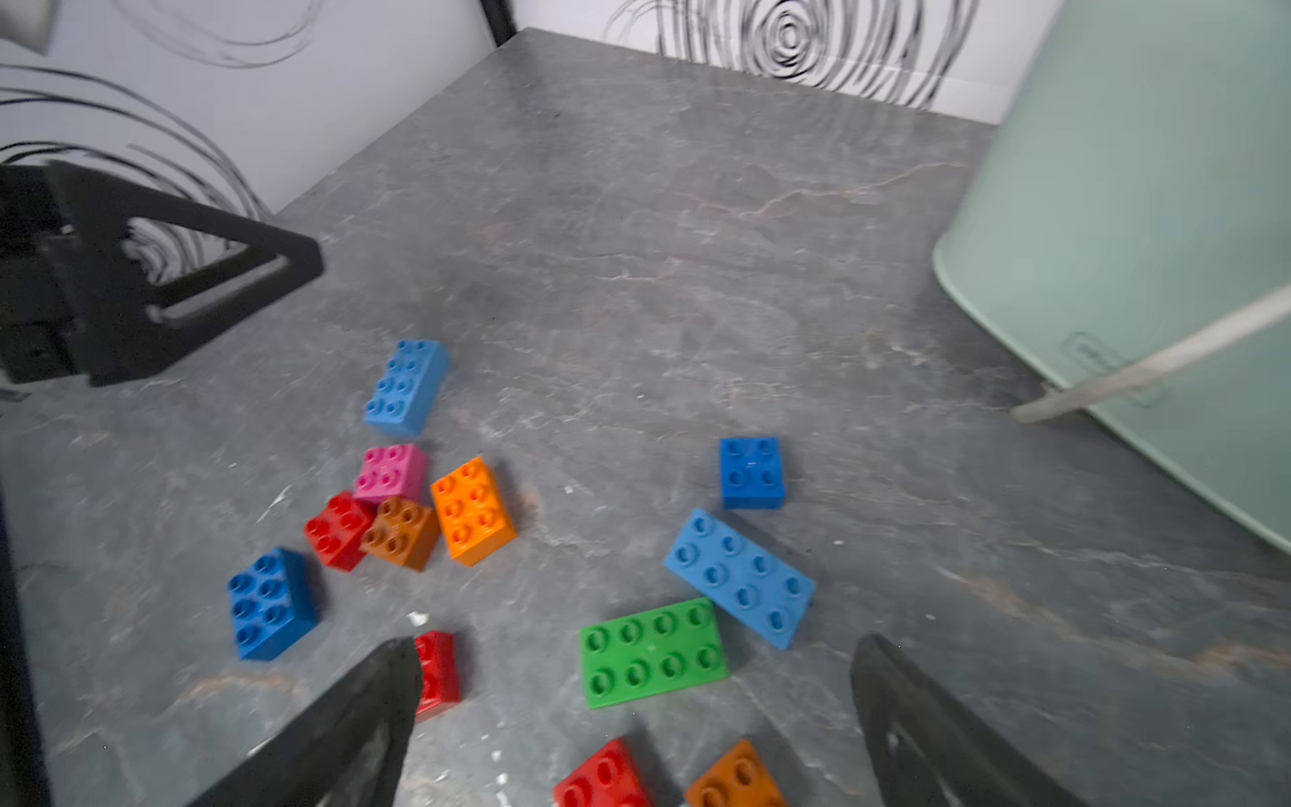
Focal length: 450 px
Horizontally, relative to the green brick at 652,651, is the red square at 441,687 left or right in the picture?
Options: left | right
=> left
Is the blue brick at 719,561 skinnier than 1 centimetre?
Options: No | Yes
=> No
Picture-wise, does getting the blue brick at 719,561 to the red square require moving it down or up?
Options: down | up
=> down
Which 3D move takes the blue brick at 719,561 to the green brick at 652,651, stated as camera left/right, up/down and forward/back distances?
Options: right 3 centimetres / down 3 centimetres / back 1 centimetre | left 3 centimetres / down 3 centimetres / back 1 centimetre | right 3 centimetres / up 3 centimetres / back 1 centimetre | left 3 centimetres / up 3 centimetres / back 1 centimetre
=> left 3 centimetres / down 3 centimetres / back 1 centimetre
